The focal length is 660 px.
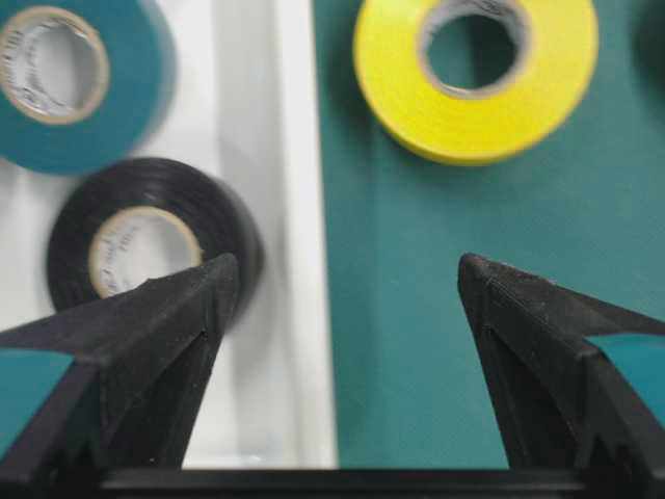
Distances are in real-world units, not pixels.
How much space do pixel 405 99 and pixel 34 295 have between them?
0.15 meters

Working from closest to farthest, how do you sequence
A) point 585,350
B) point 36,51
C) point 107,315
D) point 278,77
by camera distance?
1. point 585,350
2. point 107,315
3. point 278,77
4. point 36,51

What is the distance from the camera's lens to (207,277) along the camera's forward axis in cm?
14.9

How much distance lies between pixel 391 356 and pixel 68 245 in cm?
11.4

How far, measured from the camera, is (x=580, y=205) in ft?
0.72

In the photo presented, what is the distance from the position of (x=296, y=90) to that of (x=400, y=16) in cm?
4.8

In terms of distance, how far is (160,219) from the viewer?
0.751 feet

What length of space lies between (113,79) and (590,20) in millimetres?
149

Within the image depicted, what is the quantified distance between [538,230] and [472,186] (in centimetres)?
2.6

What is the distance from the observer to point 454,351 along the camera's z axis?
224mm

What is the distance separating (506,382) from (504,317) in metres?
0.01

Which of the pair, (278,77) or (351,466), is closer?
(278,77)

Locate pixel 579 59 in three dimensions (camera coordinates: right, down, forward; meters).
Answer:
(0.079, -0.057, 0.202)

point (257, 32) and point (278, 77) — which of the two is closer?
point (278, 77)

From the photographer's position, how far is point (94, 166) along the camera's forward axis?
0.22 metres

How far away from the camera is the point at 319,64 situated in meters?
0.23

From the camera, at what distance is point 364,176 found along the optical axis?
229 millimetres

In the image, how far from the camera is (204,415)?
0.23m

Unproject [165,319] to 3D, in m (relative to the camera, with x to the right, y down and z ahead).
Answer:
(-0.028, 0.013, 0.120)

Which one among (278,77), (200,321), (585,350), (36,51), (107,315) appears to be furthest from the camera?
(36,51)

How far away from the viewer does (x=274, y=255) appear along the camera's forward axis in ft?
0.74

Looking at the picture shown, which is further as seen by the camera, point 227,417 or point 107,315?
point 227,417

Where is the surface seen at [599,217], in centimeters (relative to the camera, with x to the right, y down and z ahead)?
(9.2, -0.9, 21.9)
